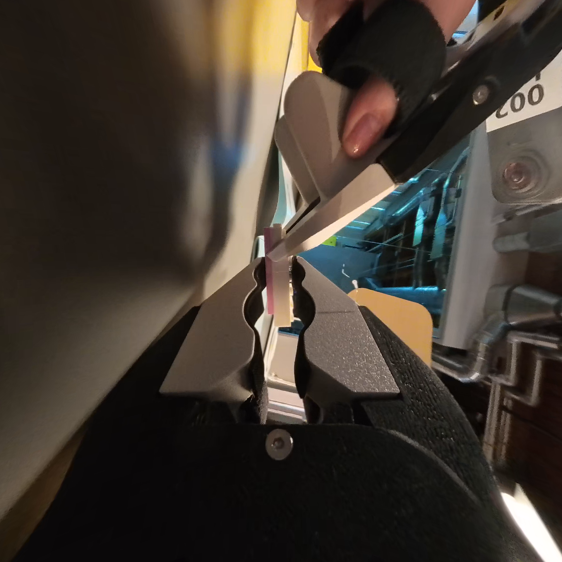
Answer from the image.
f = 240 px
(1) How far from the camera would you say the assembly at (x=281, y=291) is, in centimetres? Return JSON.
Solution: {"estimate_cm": 13.1}
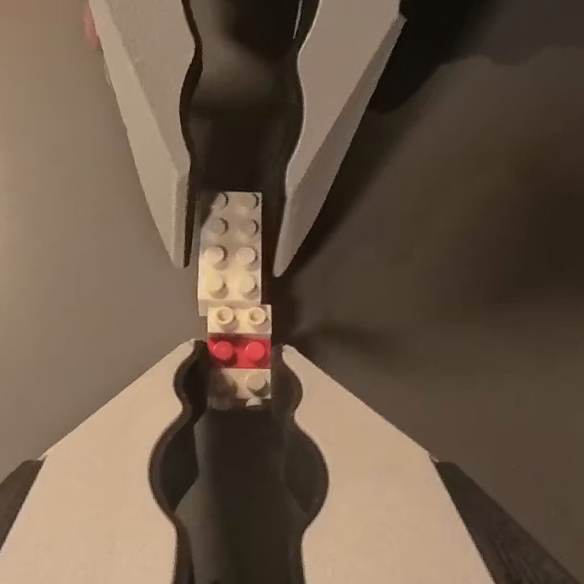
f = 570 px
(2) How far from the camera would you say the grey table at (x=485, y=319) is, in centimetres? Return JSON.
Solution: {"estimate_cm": 17.7}
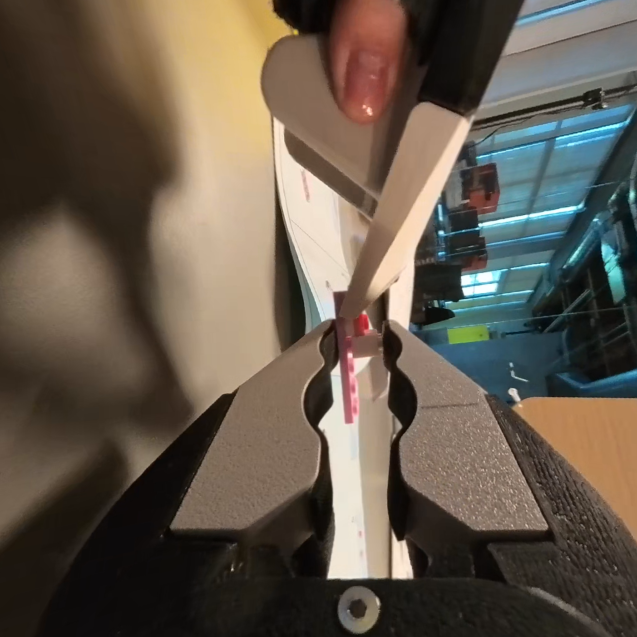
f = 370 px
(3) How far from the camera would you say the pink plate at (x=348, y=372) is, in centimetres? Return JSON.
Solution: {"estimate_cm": 13.0}
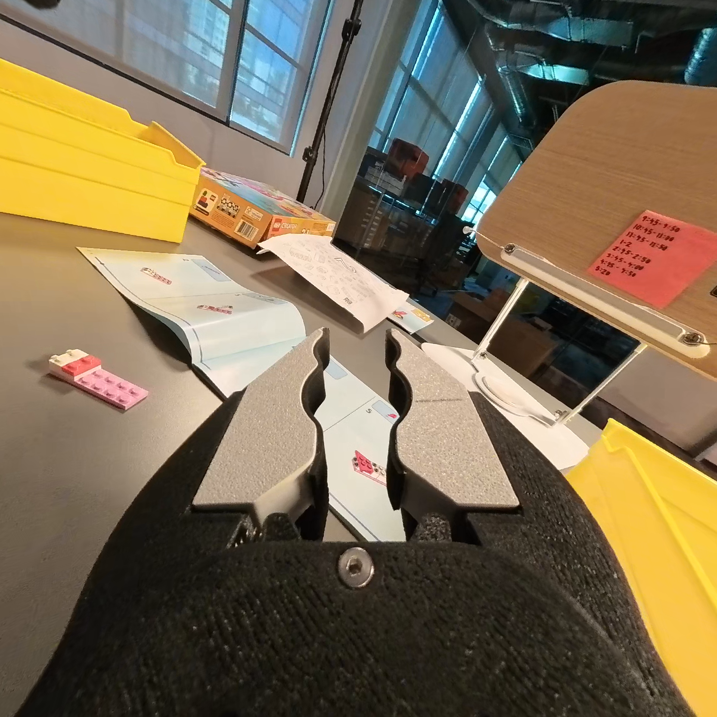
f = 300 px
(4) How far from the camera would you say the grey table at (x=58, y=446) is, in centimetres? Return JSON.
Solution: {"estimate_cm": 14.5}
